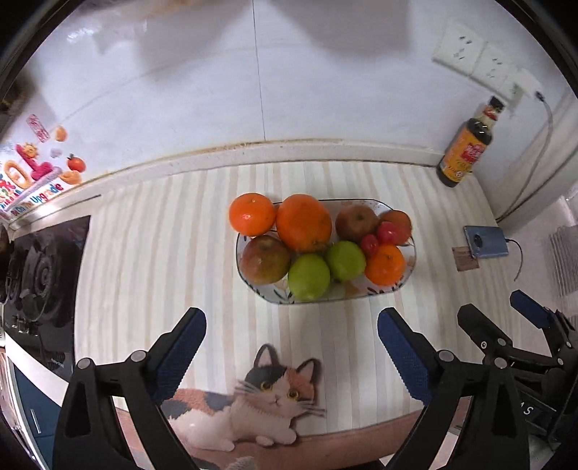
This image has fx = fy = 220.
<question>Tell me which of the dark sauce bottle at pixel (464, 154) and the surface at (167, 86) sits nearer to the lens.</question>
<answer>The surface at (167, 86)</answer>
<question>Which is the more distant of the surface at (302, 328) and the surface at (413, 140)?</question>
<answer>The surface at (413, 140)</answer>
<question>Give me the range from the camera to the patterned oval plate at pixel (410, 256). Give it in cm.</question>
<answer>31 centimeters</answer>
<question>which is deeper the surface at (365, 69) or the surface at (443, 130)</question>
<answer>The surface at (443, 130)</answer>
